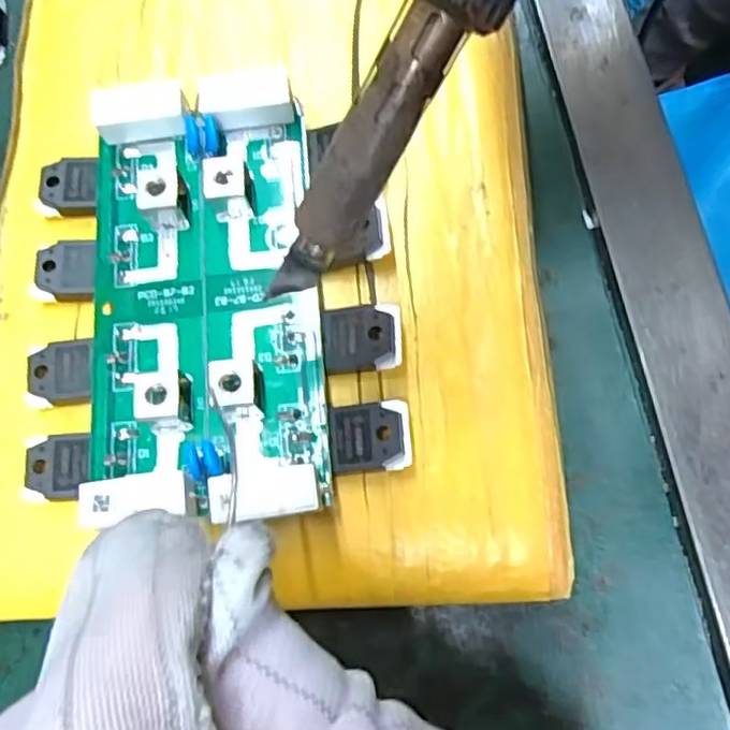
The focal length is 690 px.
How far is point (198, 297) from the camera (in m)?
0.152
